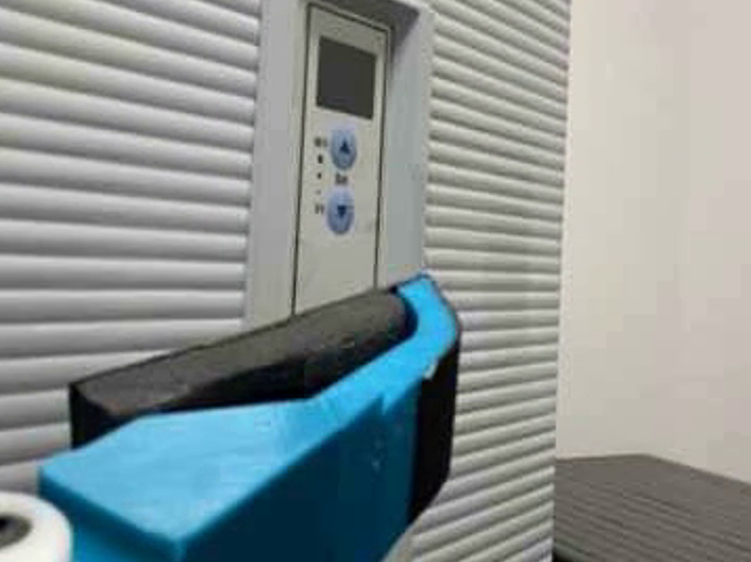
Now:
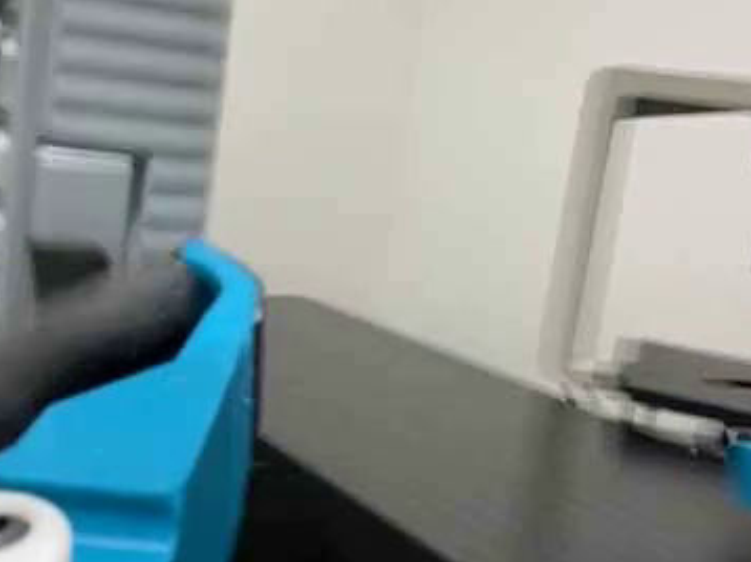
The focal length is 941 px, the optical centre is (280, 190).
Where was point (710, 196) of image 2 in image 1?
out of view
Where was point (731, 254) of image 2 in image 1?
out of view
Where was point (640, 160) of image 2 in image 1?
out of view
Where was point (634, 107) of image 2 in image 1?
out of view
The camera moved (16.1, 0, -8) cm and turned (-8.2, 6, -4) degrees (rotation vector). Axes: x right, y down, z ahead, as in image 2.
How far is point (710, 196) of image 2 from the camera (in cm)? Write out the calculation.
In image 1: out of view, so can't triangulate
Estimated depth ≈ 86.3 cm
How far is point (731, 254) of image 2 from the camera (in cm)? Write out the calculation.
In image 1: out of view, so can't triangulate
Estimated depth ≈ 84.8 cm
